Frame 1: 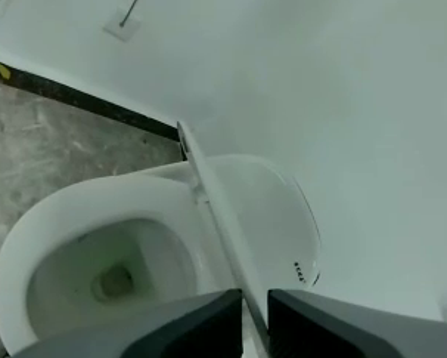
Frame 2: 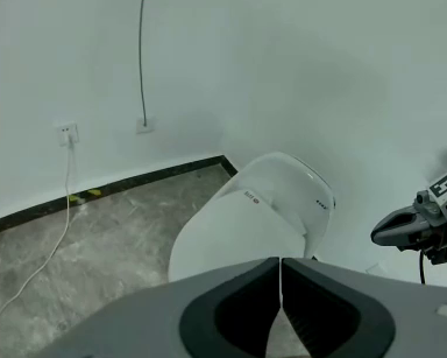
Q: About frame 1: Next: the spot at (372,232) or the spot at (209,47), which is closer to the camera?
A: The spot at (372,232)
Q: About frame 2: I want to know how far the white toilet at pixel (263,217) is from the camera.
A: 0.619 meters
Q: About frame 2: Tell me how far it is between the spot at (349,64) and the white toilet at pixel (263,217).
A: 0.789 meters
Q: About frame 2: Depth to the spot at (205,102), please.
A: 0.972 meters
